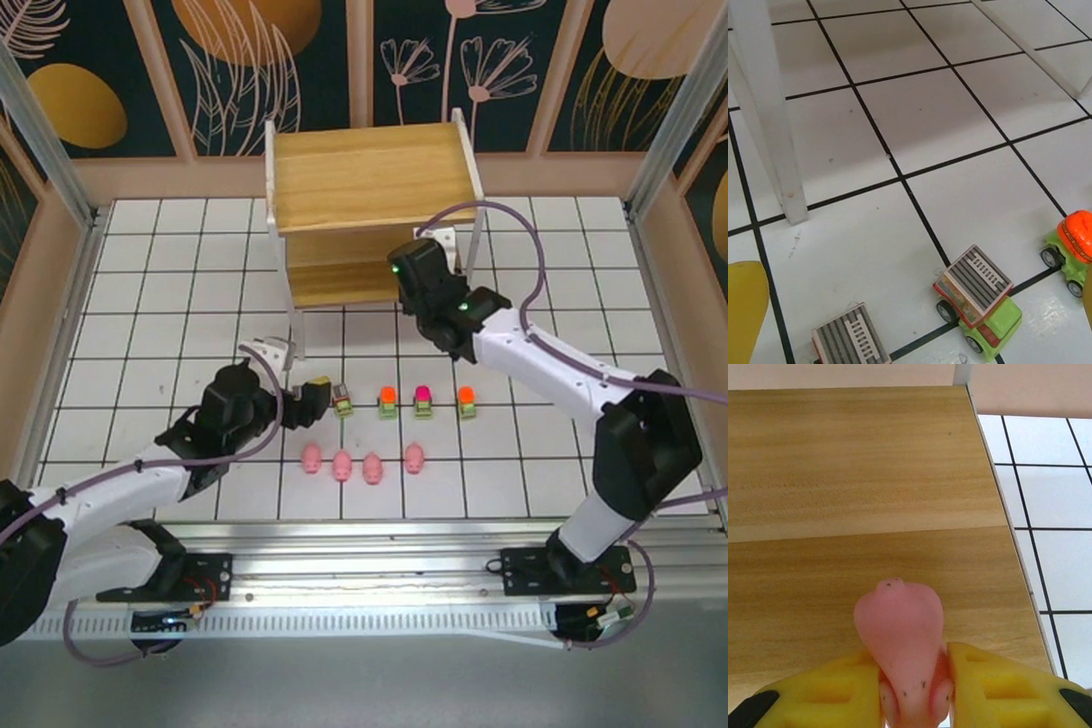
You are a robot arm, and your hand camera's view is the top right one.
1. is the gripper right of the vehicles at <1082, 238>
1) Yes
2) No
2
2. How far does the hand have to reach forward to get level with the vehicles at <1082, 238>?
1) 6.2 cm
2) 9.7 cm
2
